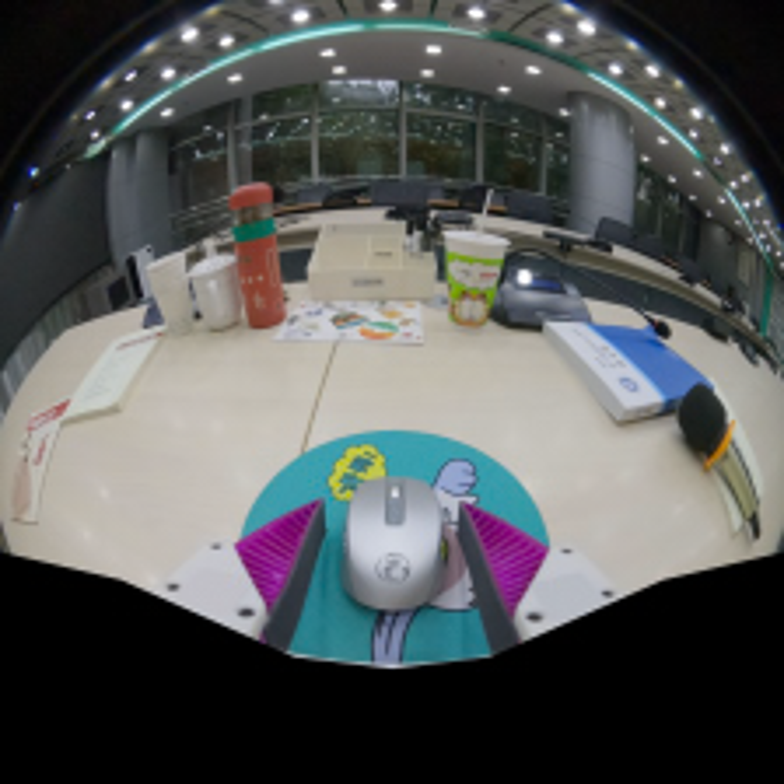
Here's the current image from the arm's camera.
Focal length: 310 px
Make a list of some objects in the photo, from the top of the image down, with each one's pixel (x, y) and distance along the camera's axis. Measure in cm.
1. black conference microphone: [561, 239]; 132.7 cm
2. red thermos bottle: [257, 250]; 37.3 cm
3. green paper cup: [474, 260]; 35.6 cm
4. beige storage box: [369, 260]; 51.0 cm
5. white paper cup: [215, 281]; 38.2 cm
6. white paper cup: [169, 285]; 38.6 cm
7. colorful sticker sheet: [393, 323]; 44.6 cm
8. blue and white box: [631, 372]; 31.1 cm
9. silver computer mouse: [393, 554]; 15.5 cm
10. teal mouse pad: [330, 624]; 14.1 cm

